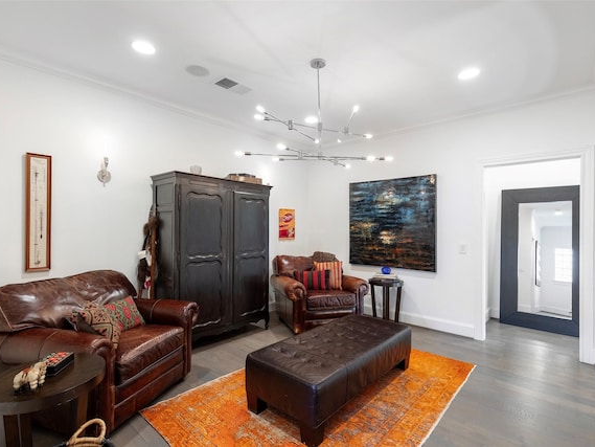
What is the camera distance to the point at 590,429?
88.0 inches

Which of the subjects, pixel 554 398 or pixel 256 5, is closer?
pixel 256 5

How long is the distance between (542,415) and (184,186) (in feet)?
12.2

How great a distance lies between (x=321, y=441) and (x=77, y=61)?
371 centimetres

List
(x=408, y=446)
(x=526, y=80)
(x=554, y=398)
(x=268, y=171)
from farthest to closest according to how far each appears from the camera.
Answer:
(x=268, y=171) > (x=526, y=80) > (x=554, y=398) > (x=408, y=446)

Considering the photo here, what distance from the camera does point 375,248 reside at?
15.8 feet

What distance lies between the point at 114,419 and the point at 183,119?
3.26m

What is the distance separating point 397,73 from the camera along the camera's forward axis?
303 cm

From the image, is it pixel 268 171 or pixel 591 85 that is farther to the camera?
pixel 268 171

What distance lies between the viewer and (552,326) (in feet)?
13.9

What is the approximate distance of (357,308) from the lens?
4.10 m

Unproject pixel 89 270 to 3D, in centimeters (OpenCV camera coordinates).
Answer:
(-214, 48, 310)

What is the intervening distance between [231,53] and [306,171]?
3.21 meters

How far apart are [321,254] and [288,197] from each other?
1.17 m

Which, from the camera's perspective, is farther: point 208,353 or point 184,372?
point 208,353

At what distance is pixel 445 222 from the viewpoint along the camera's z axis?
14.0 feet

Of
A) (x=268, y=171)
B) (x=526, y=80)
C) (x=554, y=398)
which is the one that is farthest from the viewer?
(x=268, y=171)

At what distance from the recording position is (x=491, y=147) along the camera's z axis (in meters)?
3.91

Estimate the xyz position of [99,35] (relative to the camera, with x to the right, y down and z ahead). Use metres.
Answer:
(-1.57, -1.50, 2.41)

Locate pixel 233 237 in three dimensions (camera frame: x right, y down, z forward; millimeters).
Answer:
(-809, 171, 3871)

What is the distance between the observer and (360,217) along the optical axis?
4978mm

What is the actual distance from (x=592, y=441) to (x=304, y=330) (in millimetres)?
2605

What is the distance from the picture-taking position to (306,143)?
5485 millimetres
